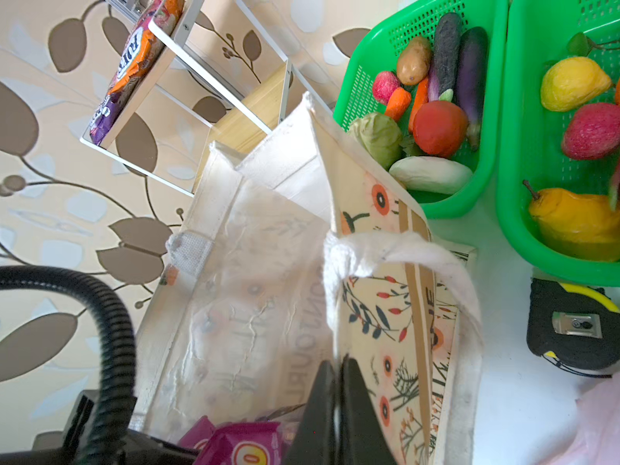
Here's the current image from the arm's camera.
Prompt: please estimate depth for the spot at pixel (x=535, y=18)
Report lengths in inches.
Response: 11.3in

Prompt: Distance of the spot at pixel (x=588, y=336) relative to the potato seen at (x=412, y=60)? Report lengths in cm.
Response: 42.0cm

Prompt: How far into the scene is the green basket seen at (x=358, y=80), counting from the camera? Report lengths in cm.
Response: 48.6cm

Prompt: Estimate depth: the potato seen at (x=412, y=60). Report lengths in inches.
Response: 16.3in

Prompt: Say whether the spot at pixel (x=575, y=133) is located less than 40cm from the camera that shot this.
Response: yes

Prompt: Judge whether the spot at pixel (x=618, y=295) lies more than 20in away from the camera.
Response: no

